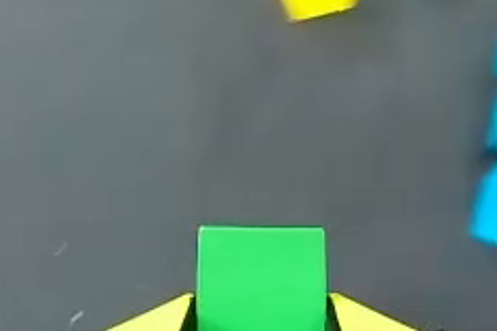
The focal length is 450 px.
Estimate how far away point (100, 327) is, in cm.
16.5
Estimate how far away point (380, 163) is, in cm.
19.8
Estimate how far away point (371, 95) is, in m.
0.212
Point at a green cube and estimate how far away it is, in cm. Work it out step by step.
Pixel: (260, 275)
Opposite edges: (196, 287), (325, 287)
Apparent size = 325 - 196 = 129 px
Real size ~ 3.1 cm
Depth = focal length * real size / apparent size = 450 * 3.1 / 129 = 10.8 cm
